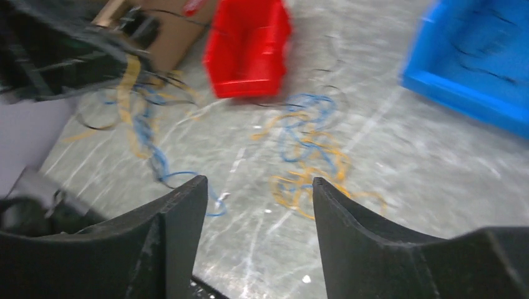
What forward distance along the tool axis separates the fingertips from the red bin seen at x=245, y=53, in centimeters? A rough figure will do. 40cm
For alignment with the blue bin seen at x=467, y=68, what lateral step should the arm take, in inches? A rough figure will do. Right 11in
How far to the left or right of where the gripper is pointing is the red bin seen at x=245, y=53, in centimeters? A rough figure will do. Left 4cm
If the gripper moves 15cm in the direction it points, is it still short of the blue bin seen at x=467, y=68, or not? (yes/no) Yes
